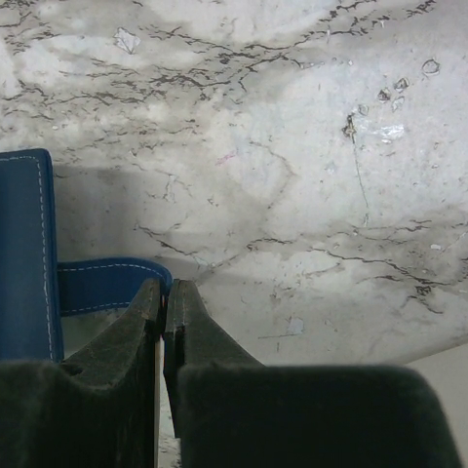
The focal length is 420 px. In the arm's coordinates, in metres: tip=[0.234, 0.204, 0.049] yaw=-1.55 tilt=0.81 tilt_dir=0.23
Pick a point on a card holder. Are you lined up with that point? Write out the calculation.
Card holder: at (41, 290)
Spot straight below the gripper: (191, 271)
Error right in the image ~ -0.052 m
Error up in the image ~ -0.003 m
Image right, in the arm's axes = (cos(yaw), sin(yaw)) = (cos(-1.55), sin(-1.55)) = (0.021, -1.000)
Image up, in the arm's axes = (-sin(yaw), cos(yaw)) = (1.000, 0.021)
Move = error right * image right + error up * image up = -0.052 * (0.021, -1.000) + (-0.003) * (1.000, 0.021) = (-0.004, 0.052) m
New position = tip + move = (0.234, 0.204) + (-0.004, 0.052) = (0.230, 0.256) m
Distance to move = sqrt((-0.004)**2 + 0.052**2) = 0.052 m
Lined up (within 0.02 m)? 0.052 >= 0.02, so no
